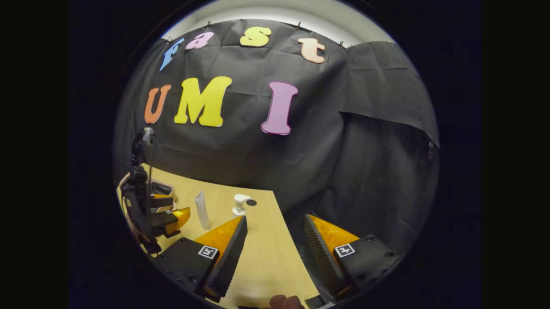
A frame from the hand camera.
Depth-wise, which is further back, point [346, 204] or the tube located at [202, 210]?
point [346, 204]
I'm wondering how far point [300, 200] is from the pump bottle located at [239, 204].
634 mm
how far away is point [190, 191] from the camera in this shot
690 mm
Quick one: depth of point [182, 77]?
586 mm
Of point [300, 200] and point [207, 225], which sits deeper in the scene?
point [300, 200]
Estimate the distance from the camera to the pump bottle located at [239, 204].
432 mm
